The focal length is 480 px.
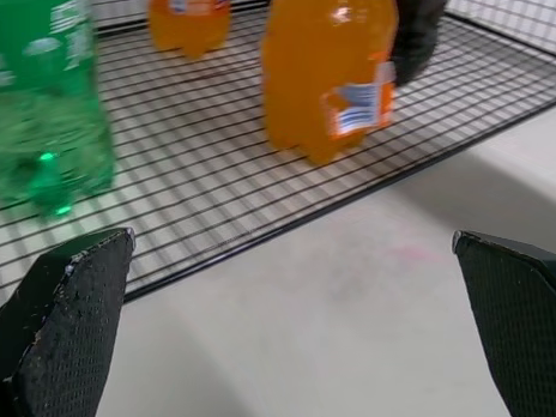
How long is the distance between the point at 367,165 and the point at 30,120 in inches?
6.72

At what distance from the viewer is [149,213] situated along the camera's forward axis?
0.735 ft

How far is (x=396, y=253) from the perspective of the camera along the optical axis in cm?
21.4

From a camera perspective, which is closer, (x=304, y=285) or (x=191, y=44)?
(x=304, y=285)

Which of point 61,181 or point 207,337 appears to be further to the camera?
point 61,181

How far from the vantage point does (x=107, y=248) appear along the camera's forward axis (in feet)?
0.286

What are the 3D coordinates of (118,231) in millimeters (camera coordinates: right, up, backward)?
(-33, -5, -96)

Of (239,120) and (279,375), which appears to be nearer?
(279,375)

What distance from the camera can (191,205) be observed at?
23.1cm

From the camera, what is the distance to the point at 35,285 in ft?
0.226

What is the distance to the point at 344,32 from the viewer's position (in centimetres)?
21.6

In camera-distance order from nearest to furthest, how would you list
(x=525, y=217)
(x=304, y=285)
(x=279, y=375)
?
(x=279, y=375) < (x=304, y=285) < (x=525, y=217)

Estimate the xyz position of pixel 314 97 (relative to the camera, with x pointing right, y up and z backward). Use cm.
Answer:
(1.8, 5.5, -23.5)

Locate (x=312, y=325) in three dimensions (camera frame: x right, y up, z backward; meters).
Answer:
(0.013, -0.044, -0.181)

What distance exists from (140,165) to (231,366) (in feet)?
0.429

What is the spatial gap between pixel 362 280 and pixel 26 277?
0.150 metres

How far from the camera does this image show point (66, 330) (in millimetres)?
68

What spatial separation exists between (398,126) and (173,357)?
0.677 feet

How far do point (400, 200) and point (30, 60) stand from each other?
7.02 inches

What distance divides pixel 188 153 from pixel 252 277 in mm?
98

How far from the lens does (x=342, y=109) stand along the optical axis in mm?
234

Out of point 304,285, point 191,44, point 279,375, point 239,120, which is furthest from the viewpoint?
point 191,44

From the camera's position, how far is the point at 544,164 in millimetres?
280
